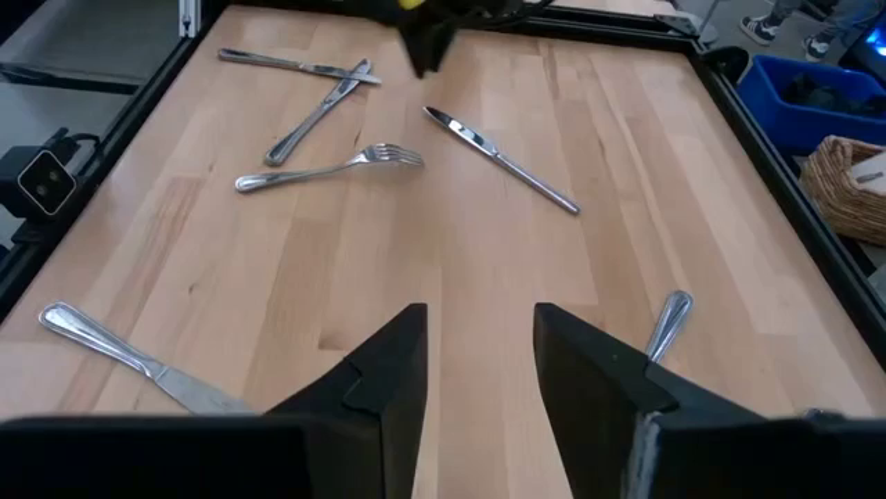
Assuming the fingertips can cover 70 cm in a straight line, is the table knife at pixel <278, 153> close enough for them to reach?
(1) Yes
(2) No
(1) Yes
What lateral direction should the gripper take to approach the fork at pixel <382, 153>?
(1) left
(2) right
(1) left
Will the fingertips go beyond the fork at pixel <382, 153> if the gripper is pushed forward 60 cm?
(1) Yes
(2) No
(1) Yes
